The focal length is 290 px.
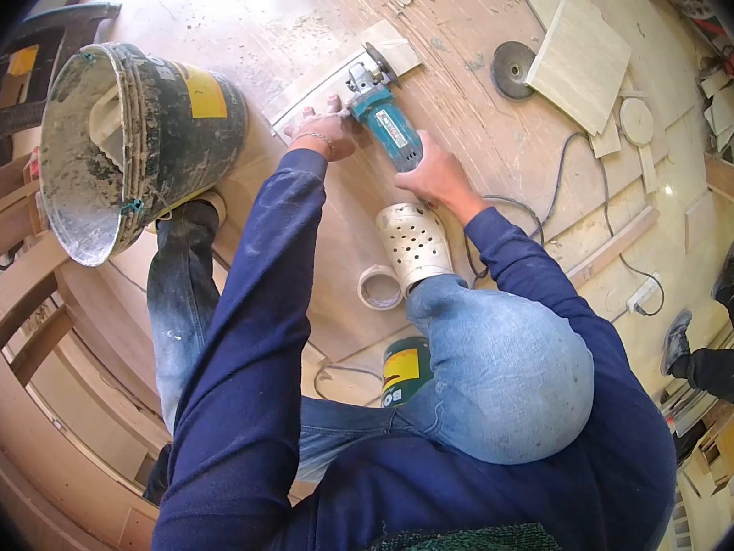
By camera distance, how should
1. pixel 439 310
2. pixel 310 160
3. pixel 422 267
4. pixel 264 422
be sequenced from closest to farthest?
1. pixel 264 422
2. pixel 310 160
3. pixel 439 310
4. pixel 422 267

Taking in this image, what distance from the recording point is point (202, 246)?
457 millimetres

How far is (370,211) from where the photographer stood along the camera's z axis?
527 mm

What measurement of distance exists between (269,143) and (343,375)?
2.060ft

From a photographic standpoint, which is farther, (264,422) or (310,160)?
(310,160)

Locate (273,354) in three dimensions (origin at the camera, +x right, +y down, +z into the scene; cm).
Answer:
(-6.8, 5.7, 19.4)

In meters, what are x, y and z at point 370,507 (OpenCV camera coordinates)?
(0.002, 0.179, 0.166)

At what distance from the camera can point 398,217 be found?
1.560 ft

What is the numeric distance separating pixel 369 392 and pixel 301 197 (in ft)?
2.241

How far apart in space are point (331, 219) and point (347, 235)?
46mm

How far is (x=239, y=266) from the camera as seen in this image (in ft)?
0.712

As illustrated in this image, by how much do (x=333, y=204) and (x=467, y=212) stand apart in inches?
10.86

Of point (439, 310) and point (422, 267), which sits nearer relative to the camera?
point (439, 310)

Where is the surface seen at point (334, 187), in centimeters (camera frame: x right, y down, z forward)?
(-6.2, -16.8, 52.8)

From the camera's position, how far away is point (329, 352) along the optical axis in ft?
2.424

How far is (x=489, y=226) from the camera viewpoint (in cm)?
34.0

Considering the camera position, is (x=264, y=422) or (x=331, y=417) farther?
(x=331, y=417)

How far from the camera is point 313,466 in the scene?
356 millimetres

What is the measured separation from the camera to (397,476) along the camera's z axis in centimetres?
20.7

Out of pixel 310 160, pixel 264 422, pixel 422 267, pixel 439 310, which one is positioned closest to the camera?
pixel 264 422

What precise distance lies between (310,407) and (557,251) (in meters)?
0.603

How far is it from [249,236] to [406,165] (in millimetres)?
272

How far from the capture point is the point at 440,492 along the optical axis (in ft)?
0.537
